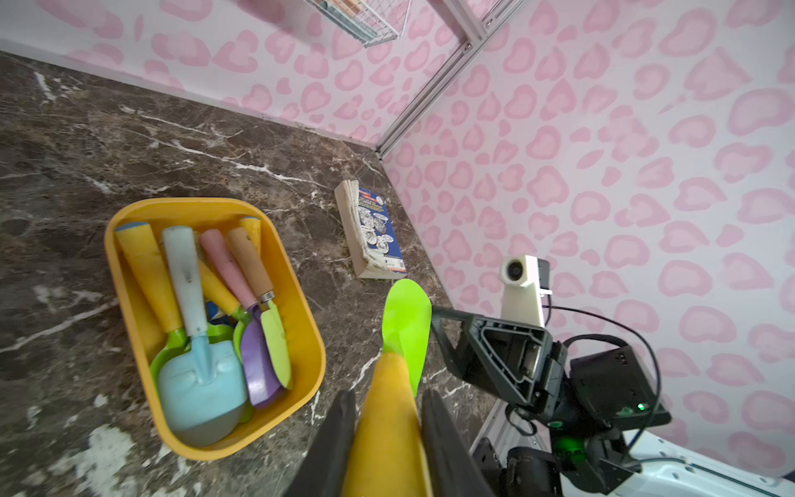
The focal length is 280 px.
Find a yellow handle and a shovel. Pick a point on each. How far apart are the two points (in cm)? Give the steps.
Yellow handle: pixel (387, 463), depth ≈ 6.2 cm
Shovel: pixel (263, 384), depth ≈ 29.7 cm
Offset across the image ≈ 16.1 cm
Depth offset = 29.7 − 6.2 = 23.5 cm
Distance = √(offset across the image² + depth offset²) = √(16.1² + 23.5²) = 28.5 cm
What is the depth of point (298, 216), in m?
0.500
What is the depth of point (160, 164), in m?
0.377
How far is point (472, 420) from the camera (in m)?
0.563
